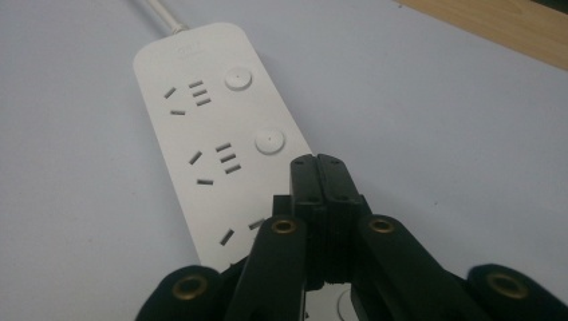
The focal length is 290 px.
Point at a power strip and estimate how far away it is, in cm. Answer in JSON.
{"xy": [201, 141], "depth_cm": 14.2}
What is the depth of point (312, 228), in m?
0.077
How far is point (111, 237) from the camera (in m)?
0.153
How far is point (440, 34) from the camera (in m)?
0.217
